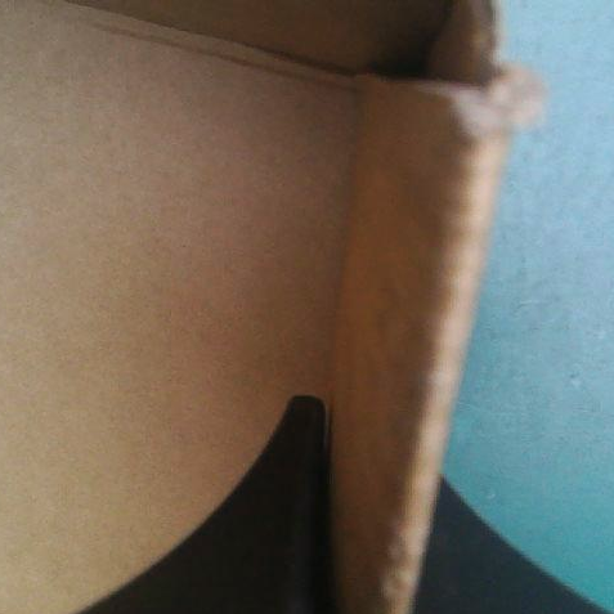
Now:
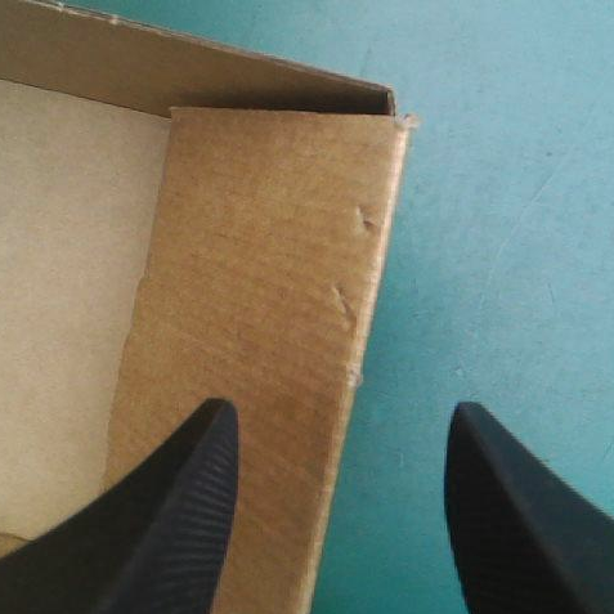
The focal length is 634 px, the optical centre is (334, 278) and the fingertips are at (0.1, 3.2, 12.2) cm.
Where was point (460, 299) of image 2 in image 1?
[584, 286]
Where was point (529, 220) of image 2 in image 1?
out of view
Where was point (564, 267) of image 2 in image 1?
out of view
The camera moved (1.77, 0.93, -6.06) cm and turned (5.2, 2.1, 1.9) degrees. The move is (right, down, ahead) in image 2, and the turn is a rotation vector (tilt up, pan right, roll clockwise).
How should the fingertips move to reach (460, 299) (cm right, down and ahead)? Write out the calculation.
In image 1: (584, 286)
Lens distortion: small
Corrected for the turn = (584, 286) rotated by (-5.2, -2.1, -1.9) degrees = (560, 335)
Disparity in x = 560 - 460 = 100 px
Pixels from centre = 560 - 334 = 226 px
Depth = (focal length * move right - pixels from centre * move ahead) / disparity = (634 * 1.77 - 226 * (-6.06)) / 100 = (1122.18 - (-1369.56)) / 100 = 2491.74 / 100 = 24.9 cm
Right of the camera = (x - centre x) * depth / focal length = (460 - 334) * 24.9 / 634 = 4.9 cm
Down from the camera = (y - centre y) * depth / focal length = (299 - 278) * 24.9 / 634 = 0.8 cm
Offset = (right, down, depth) - fingertips = (4.9, 0.8, 24.9) - (0.1, 3.2, 12.2) = (4.8, -2.4, 12.7) cm
Would closing now pinch that exact spot? no
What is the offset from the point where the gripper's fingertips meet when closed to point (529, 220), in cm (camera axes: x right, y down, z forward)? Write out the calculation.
In image 1: out of view, so can't triangulate
Estimated depth: about 25.1 cm
Right of the camera = (x - centre x) * depth / focal length = (529 - 334) * 25.1 / 634 = 7.7 cm
Down from the camera = (y - centre y) * depth / focal length = (220 - 278) * 25.1 / 634 = -2.3 cm
Offset = (right, down, depth) - fingertips = (7.7, -2.3, 25.1) - (0.1, 3.2, 12.2) = (7.6, -5.5, 12.9) cm
Would closing now pinch that exact spot? no
